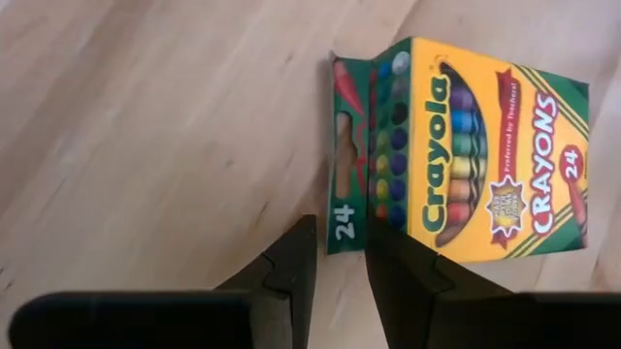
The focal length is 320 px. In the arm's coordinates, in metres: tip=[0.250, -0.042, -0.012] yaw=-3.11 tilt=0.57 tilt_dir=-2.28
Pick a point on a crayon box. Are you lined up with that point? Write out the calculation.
Crayon box: at (462, 124)
Spot straight below the gripper: (342, 232)
Gap right in the picture ≈ 0.029 m
Gap up in the picture ≈ 0.035 m
Picture right, in the arm's axes = (cos(yaw), sin(yaw)) = (cos(-3.11), sin(-3.11)) = (-1.000, -0.032)
Picture up, in the arm's axes = (-sin(yaw), cos(yaw)) = (0.032, -1.000)
Move = gap right × picture right + gap up × picture up = 0.029 × (-1.000, -0.032) + 0.035 × (0.032, -1.000) = (-0.028, -0.036) m
Target = tip + move = (0.250, -0.042) + (-0.028, -0.036) = (0.222, -0.078) m
Length of the move = √((-0.028)² + (-0.036)²) = 0.046 m
Lined up (within 0.02 m)? 0.046 ≥ 0.02, so no
